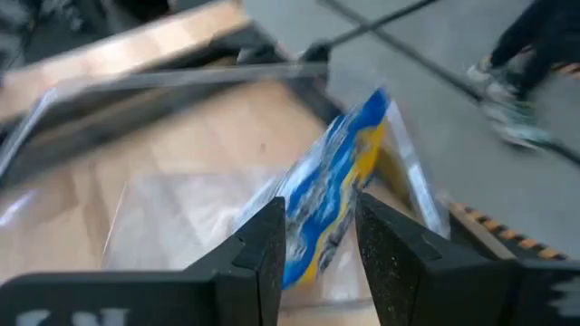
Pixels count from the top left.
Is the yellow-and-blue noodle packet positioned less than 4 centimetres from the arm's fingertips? no
